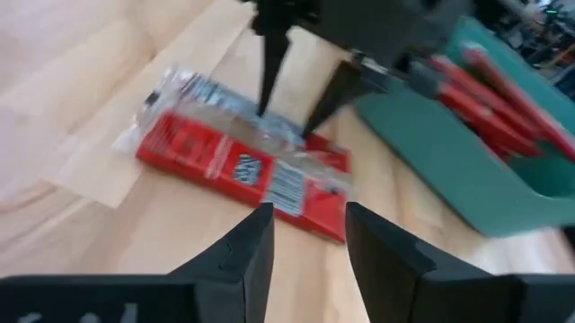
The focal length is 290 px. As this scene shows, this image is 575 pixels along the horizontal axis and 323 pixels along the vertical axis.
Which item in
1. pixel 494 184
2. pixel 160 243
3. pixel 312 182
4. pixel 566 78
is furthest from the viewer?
pixel 566 78

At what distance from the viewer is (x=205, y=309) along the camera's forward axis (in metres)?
0.037

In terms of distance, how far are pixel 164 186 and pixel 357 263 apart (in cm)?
13.6

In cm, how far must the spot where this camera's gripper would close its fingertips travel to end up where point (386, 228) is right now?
3.3

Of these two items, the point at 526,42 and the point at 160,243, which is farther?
the point at 526,42

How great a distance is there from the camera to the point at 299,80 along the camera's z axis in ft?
1.076

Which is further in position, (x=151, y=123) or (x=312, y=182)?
(x=312, y=182)

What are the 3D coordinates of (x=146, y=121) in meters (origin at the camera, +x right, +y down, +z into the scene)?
(-0.095, -0.029, 0.197)

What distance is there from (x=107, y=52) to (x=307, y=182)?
0.185 meters

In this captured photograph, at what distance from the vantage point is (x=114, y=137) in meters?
0.187

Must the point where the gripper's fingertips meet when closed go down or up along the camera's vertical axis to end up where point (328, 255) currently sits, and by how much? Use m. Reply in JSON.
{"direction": "down", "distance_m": 0.048}

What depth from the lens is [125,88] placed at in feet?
0.697

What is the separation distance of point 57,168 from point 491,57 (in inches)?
18.13

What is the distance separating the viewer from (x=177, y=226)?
17.3 centimetres

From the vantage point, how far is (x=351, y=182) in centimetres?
24.5

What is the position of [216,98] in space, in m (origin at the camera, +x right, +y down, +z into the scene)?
(-0.055, -0.052, 0.231)

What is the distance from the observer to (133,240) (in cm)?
15.7

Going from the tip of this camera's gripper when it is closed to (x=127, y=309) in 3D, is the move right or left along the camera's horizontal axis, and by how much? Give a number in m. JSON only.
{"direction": "left", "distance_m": 0.030}

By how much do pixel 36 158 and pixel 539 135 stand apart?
0.414m

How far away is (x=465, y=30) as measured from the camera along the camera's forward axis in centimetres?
37.0

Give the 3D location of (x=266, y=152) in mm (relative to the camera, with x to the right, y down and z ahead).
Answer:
(-15, -9, 222)

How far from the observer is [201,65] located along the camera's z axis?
0.872 ft

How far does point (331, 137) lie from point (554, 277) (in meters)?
0.261

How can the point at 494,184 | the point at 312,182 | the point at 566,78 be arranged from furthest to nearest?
the point at 566,78
the point at 494,184
the point at 312,182

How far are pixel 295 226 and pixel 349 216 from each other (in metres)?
0.118

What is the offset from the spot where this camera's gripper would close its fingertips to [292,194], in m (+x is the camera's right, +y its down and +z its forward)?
(-0.006, 0.004, 0.102)

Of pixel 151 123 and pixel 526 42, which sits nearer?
pixel 151 123
